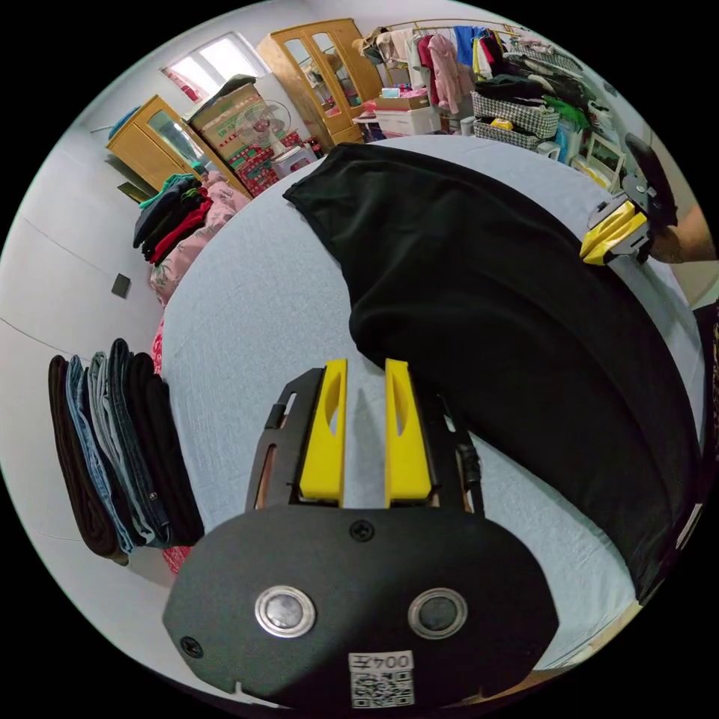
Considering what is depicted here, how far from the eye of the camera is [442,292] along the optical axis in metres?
0.176

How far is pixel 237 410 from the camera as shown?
228 mm

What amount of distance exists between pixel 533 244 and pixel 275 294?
315 millimetres

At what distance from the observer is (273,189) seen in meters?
0.354

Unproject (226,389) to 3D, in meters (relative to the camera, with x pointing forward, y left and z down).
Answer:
(0.241, 0.177, 0.030)

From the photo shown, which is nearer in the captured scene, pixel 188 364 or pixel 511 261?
pixel 511 261

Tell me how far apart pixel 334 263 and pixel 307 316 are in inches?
2.92

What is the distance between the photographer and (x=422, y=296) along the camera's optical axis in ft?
0.589

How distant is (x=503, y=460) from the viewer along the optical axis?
137mm

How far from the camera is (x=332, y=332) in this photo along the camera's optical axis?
8.31 inches

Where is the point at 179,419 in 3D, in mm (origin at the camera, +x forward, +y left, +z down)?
(268, 308, 88)

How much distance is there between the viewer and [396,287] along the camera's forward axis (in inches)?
7.34

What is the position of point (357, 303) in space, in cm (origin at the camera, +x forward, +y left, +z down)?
(18.9, 0.4, -5.8)

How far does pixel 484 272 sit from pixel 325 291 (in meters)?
0.169

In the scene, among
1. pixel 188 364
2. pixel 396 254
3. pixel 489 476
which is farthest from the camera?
pixel 188 364

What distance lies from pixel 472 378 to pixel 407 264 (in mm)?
123

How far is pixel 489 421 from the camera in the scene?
0.477 ft

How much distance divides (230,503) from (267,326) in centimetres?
23.2

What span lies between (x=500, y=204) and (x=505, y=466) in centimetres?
28.6

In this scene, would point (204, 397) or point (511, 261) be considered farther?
point (204, 397)

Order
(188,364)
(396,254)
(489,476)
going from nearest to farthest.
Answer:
1. (489,476)
2. (396,254)
3. (188,364)

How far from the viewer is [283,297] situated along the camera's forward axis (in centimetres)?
24.6
